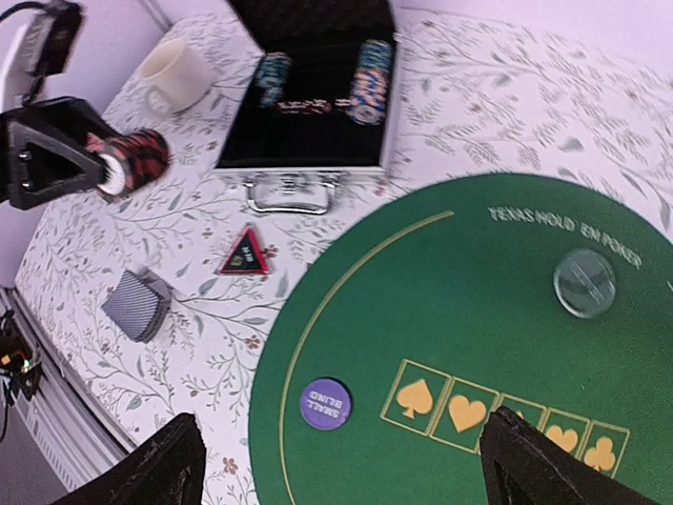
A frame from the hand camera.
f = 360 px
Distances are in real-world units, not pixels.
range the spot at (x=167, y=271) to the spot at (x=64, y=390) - 26.7 cm.
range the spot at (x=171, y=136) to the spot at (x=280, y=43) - 21.8 cm.
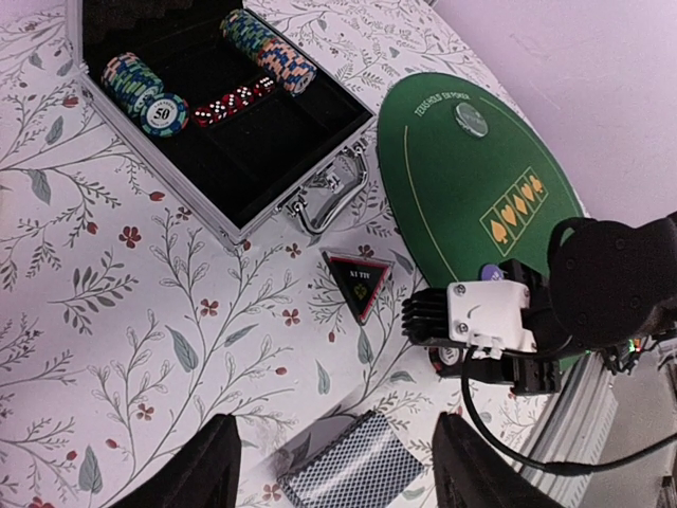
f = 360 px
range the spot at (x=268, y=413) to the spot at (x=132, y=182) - 20.2 cm.
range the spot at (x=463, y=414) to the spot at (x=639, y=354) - 52.5 cm.
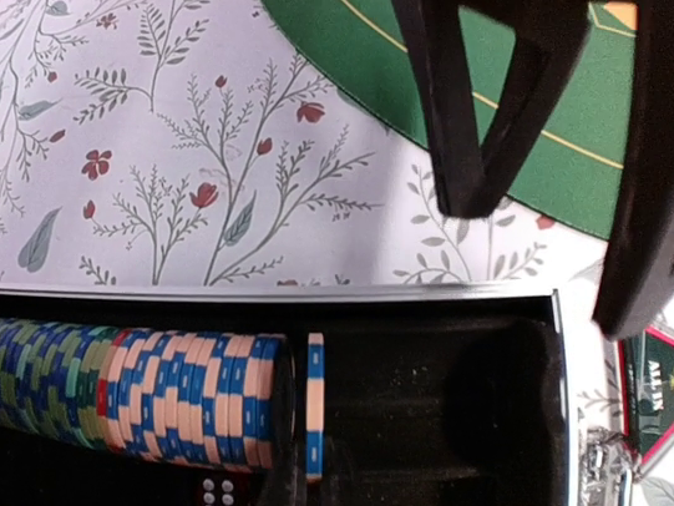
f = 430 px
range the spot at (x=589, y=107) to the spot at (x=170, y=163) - 18.9 cm.
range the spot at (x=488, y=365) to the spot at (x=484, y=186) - 5.6 cm.
